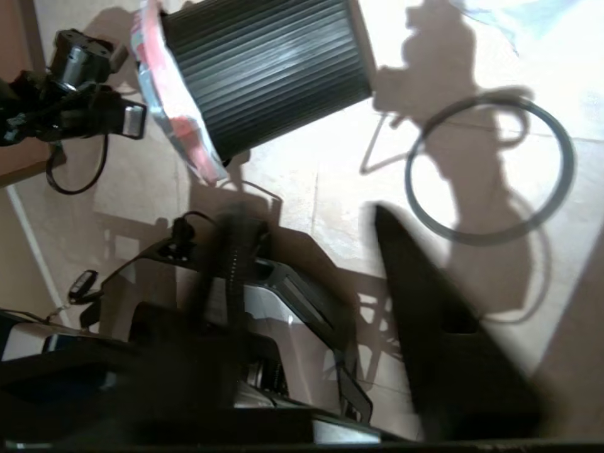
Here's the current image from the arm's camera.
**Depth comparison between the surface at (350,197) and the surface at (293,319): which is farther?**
surface at (350,197)

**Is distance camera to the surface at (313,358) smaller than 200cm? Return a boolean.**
true

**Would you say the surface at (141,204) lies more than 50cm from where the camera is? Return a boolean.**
true

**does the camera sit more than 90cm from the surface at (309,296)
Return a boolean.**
false

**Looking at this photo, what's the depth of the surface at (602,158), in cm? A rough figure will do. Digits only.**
64

